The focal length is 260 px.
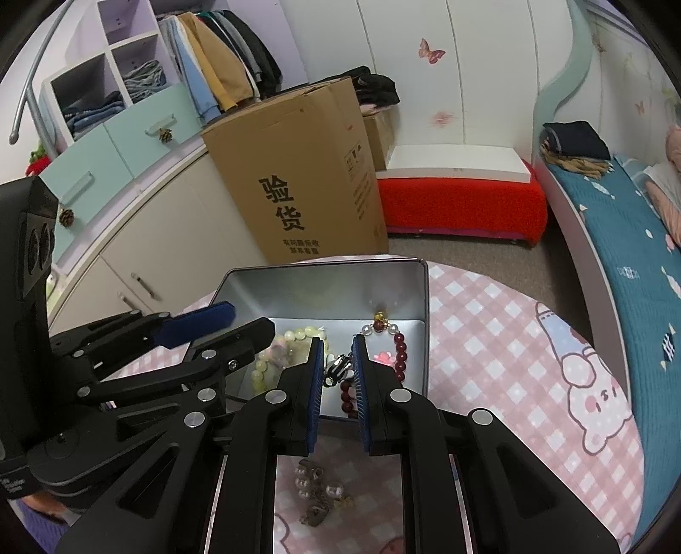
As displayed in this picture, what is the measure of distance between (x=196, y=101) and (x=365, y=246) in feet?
2.839

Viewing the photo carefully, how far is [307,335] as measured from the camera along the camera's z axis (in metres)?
0.210

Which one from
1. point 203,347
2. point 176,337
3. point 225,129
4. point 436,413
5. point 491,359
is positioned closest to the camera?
point 436,413

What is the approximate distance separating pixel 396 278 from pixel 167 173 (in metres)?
0.885

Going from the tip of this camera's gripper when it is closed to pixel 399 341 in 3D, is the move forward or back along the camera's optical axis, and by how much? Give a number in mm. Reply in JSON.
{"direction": "forward", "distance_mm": 56}

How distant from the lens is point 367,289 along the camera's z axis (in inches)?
7.04

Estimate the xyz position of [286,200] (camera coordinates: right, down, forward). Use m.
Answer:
(-0.164, -0.275, 0.831)

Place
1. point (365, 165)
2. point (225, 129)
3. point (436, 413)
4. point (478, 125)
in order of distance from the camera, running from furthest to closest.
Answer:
point (478, 125), point (365, 165), point (225, 129), point (436, 413)

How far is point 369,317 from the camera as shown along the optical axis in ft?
0.679

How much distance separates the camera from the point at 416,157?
1.087m

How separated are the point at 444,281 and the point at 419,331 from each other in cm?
5.5

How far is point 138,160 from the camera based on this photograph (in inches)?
24.01

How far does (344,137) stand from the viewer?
0.696 m

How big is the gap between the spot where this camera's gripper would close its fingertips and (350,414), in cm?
6.1

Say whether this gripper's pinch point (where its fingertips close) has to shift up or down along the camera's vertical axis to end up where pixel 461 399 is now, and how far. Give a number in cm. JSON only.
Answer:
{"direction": "down", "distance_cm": 4.0}

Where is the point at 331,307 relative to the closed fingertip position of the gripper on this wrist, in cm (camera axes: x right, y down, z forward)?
(-0.5, -1.8, 7.6)

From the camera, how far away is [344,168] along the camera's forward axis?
71.1cm

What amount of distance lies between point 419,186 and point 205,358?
1.089 metres

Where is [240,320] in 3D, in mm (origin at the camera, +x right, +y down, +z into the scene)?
(-78, 30, 203)

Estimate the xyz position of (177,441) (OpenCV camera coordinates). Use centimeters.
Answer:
(-4.3, 4.3, 5.3)

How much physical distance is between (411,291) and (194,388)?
0.139 meters

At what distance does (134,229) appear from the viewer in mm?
577

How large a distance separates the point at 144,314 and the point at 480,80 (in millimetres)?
1620

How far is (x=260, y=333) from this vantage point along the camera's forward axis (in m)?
0.138

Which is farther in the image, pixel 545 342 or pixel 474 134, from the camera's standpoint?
pixel 474 134

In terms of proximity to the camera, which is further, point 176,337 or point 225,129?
point 225,129

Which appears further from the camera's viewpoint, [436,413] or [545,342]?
[545,342]
